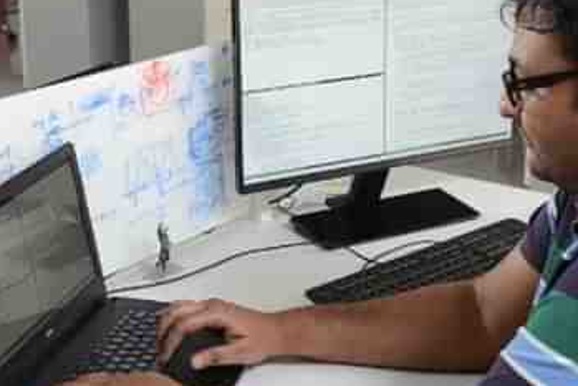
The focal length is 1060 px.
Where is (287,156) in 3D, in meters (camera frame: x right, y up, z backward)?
(0.00, 0.06, -1.72)

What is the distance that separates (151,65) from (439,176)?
28.6 inches

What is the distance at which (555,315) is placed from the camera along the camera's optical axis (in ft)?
3.05

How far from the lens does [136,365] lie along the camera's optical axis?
132 centimetres

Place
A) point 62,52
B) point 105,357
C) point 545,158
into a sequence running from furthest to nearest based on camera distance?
point 62,52 > point 105,357 > point 545,158

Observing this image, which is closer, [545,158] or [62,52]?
[545,158]

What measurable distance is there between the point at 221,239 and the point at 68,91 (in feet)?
1.38

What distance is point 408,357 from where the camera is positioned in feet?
4.50

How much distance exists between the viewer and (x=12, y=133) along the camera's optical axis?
1.39m

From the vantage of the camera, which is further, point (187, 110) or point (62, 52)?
point (62, 52)

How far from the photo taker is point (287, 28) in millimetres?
1657

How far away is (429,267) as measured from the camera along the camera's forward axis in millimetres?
1642

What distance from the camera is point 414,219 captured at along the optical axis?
6.12 ft

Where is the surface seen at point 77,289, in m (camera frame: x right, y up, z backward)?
(-0.28, -0.13, -1.41)

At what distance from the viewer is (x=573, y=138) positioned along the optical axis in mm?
1043

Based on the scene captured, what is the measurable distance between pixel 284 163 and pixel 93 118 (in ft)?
1.11

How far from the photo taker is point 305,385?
52.2 inches

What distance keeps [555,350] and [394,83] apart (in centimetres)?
92

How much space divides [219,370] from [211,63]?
574 mm

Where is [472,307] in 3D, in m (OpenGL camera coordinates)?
(0.24, -0.15, -1.42)

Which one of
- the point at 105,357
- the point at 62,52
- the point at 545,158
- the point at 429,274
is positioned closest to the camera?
the point at 545,158

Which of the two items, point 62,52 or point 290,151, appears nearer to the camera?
point 290,151

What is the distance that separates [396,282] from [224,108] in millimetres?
418
